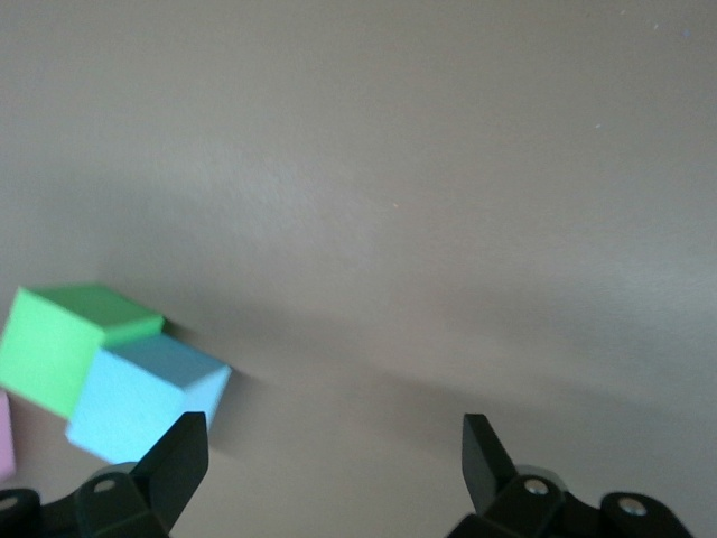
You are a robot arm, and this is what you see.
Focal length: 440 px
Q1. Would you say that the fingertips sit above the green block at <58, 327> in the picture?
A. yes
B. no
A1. B. no

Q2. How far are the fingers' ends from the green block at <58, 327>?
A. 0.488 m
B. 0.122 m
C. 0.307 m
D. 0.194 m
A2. D. 0.194 m

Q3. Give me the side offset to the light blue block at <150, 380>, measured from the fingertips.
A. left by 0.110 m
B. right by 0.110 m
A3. A. left by 0.110 m

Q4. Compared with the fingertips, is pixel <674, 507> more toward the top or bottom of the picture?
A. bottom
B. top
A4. A. bottom

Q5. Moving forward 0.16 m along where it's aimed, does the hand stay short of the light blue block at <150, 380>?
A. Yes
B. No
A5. B. No

